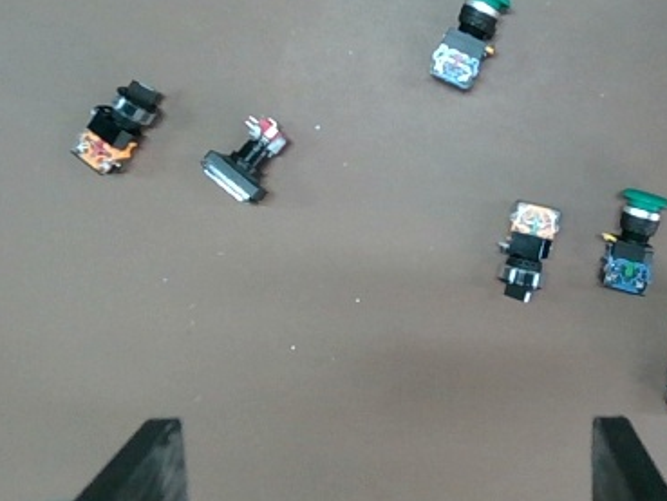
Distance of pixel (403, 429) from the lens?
approximately 59.3cm
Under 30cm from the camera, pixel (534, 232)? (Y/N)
N
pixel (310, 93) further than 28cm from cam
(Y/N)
Y
